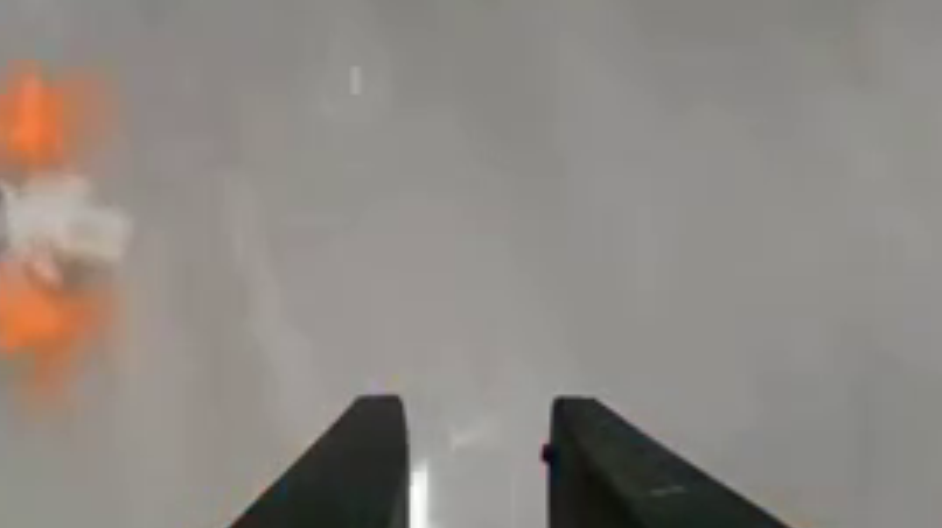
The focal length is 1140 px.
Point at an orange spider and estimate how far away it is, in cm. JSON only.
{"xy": [36, 113], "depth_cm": 23.6}
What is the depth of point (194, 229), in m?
0.224
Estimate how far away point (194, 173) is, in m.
0.226
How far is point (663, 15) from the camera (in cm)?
21.3
